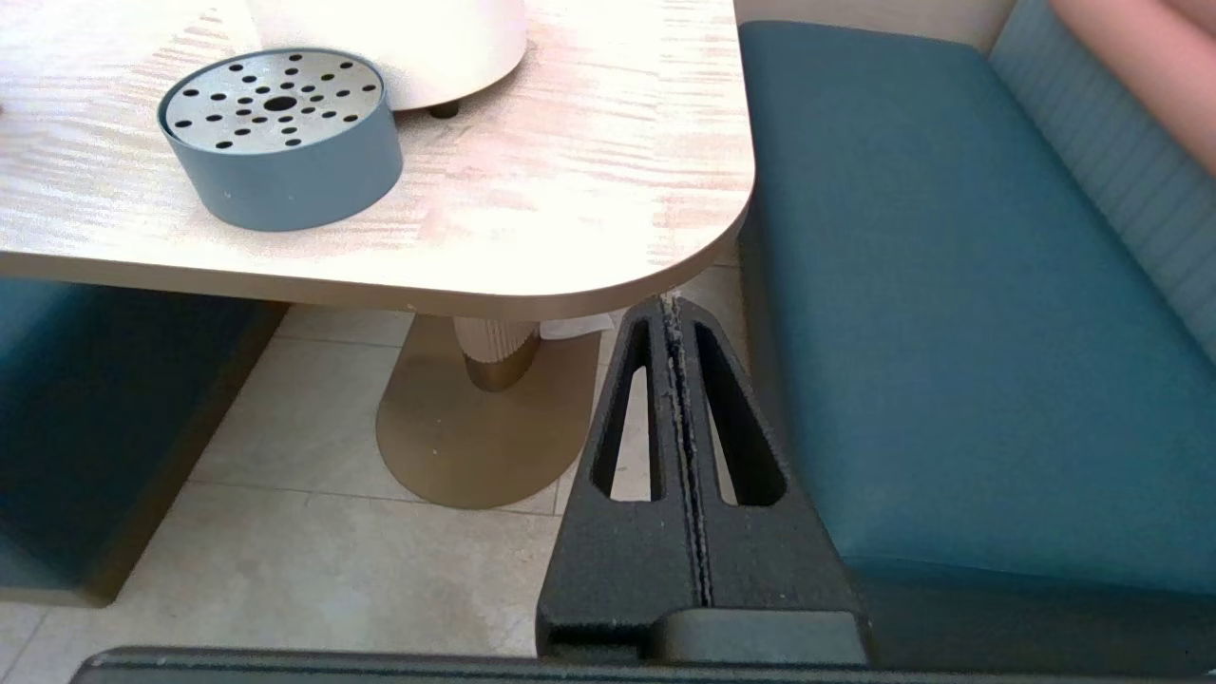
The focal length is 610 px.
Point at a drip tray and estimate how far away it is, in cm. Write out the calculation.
Location: (282, 134)
Opposite edges: (180, 163), (392, 115)
Apparent size = sqrt((392 - 180)^2 + (163 - 115)^2) = 217 px
Physical size: about 11.3 cm
Depth = focal length * physical size / apparent size = 610 * 11.3 / 217 = 31.8 cm
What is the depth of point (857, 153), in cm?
96.3
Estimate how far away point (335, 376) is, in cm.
117.7
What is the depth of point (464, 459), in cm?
108.2
